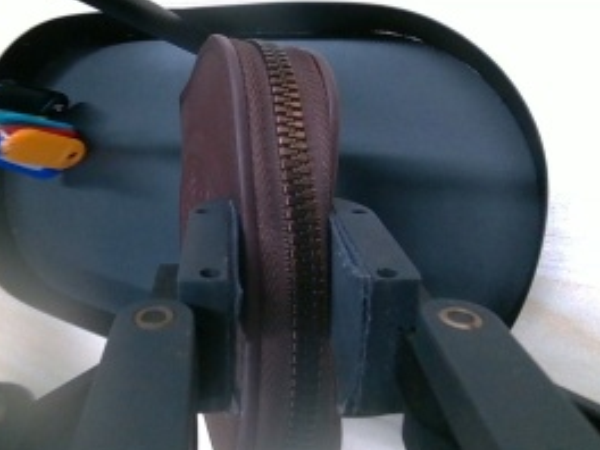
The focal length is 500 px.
straight-line distance the surface at (367, 405) to the surface at (62, 348): 24 cm
the surface at (62, 348) depth value: 27 cm
direct distance the surface at (94, 187)–the surface at (321, 217): 20 cm
nearer to lens (the surface at (373, 148) / the surface at (94, 187)): the surface at (373, 148)
range to the surface at (367, 405): 8 cm
camera proximity the surface at (321, 217) vs the surface at (89, 335): the surface at (321, 217)
line length the surface at (485, 148) to the surface at (373, 148): 4 cm
the surface at (485, 148) depth estimate: 19 cm
